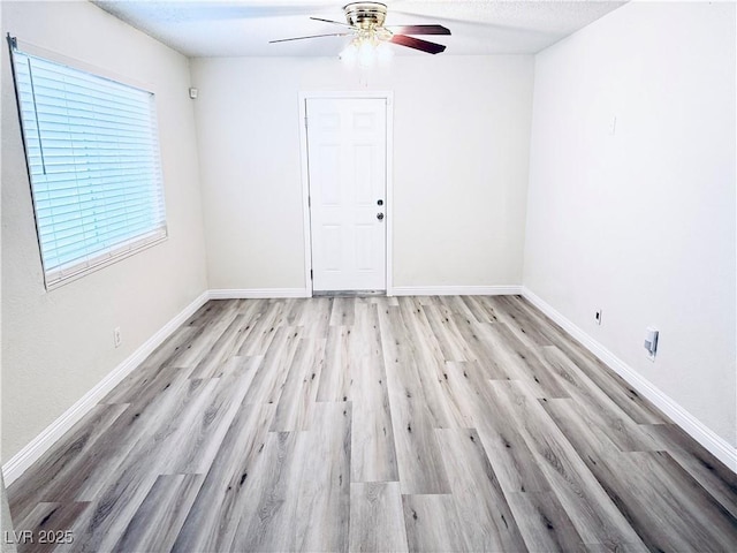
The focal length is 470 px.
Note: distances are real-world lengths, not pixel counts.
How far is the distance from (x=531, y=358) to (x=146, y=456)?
8.55ft

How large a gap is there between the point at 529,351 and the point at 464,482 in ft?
5.61

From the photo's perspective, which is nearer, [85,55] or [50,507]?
[50,507]

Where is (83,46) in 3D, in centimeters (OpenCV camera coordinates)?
(-172, -139, 287)

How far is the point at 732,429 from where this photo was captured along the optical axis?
7.41 feet

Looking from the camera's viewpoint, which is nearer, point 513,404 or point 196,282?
point 513,404

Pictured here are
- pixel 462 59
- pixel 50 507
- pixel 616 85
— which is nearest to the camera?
pixel 50 507

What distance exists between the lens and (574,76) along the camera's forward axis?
388 centimetres

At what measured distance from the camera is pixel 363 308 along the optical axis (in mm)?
4781

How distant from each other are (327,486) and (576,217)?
294cm

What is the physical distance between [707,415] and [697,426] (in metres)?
0.10

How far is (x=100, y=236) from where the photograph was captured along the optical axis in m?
3.05

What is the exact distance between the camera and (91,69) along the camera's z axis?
2.93 m

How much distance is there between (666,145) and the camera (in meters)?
2.73

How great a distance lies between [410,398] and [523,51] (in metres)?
3.49

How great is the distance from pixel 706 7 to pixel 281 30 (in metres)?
2.69

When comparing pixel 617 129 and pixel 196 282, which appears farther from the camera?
pixel 196 282

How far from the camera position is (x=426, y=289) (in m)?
5.20

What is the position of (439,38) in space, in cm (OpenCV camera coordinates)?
(59, -199, 398)

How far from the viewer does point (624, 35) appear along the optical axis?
3.13 meters

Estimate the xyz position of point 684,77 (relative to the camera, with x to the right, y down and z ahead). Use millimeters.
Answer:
(1706, -1072, 2562)

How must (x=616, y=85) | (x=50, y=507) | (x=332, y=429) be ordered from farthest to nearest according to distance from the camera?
(x=616, y=85), (x=332, y=429), (x=50, y=507)

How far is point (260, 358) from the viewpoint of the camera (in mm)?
3580
